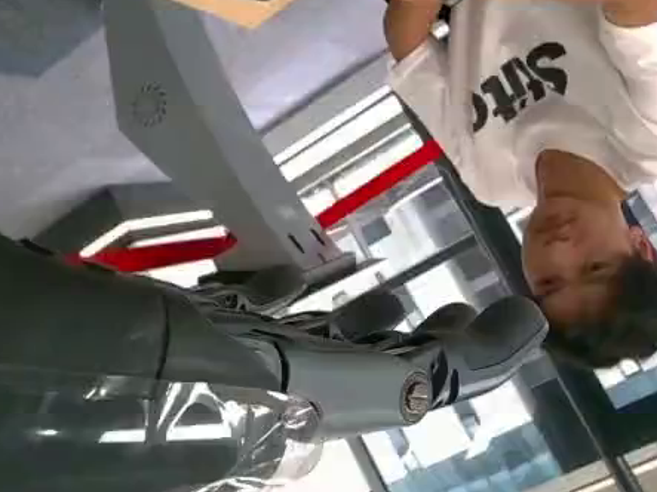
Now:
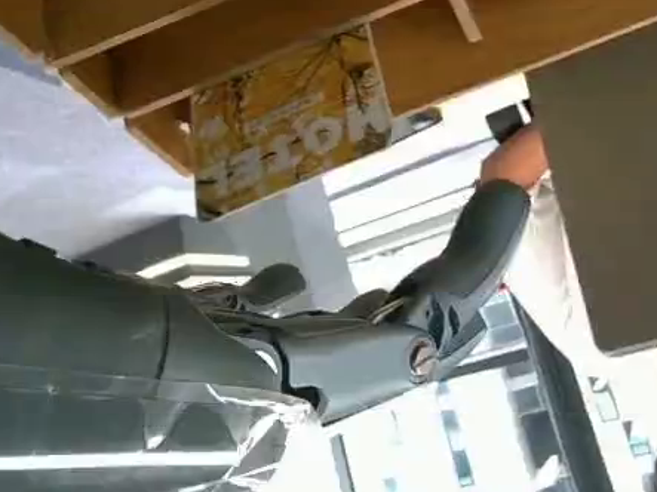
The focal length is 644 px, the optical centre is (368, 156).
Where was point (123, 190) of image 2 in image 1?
[51, 167]
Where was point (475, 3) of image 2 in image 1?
out of view
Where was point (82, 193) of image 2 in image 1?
[8, 178]
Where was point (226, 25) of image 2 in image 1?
out of view
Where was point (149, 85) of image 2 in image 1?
out of view
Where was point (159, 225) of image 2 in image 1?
[97, 199]
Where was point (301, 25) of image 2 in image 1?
out of view
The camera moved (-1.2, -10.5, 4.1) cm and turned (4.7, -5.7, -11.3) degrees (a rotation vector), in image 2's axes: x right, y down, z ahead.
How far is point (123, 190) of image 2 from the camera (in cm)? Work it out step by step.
Match in image 1: (51, 167)
Lens distortion: small
With the camera's turn undone = (51, 167) rotated by (-4.7, 5.7, 11.3) degrees = (125, 164)
Disparity in y = 164 - 190 = -26 px
Pixels from centre = 164 - 156 = 8 px
Depth = (focal length · move down - pixels from centre · move ahead) / disparity = (644 · (-10.5) - 8 · 4.1) / (-26) = (-6762 - 32.8) / (-26) = -6794.8 / (-26) = 261.3 cm
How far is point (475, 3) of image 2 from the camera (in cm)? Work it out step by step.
Match in image 1: out of view, so can't triangulate
Estimated depth ≈ 18.2 cm
